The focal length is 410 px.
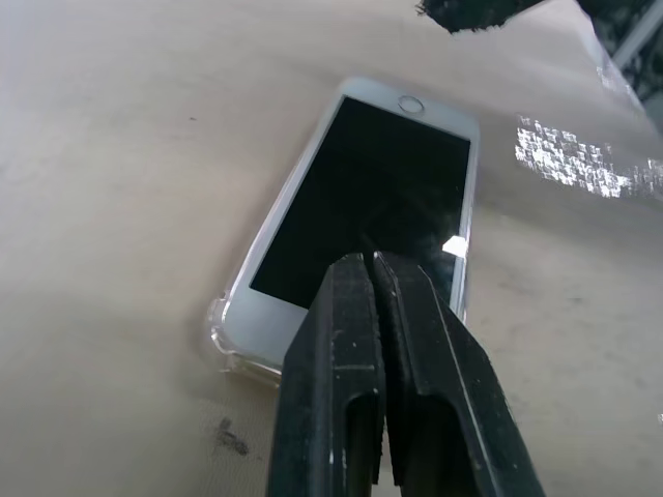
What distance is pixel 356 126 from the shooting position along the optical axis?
6.01 inches

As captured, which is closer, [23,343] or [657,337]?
[23,343]

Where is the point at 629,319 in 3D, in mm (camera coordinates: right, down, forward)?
(94, 22, 128)

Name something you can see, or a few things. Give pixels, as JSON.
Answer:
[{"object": "thin clear plastic phone case", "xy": [220, 329]}]

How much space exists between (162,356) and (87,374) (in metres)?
0.015

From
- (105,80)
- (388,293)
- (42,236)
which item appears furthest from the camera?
(105,80)

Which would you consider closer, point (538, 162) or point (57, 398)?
point (57, 398)

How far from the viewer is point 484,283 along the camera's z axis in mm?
125

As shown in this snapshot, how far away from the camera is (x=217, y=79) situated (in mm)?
160

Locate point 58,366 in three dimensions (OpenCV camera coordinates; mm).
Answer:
(-58, 25, 85)

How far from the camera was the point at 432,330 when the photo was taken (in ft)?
0.208

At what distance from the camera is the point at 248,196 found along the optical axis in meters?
0.126

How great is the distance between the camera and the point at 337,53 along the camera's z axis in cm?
19.0

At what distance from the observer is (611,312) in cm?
12.8

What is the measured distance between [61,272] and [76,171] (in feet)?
0.118

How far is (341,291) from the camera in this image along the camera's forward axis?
7.9 centimetres

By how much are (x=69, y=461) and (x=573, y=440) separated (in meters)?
0.111
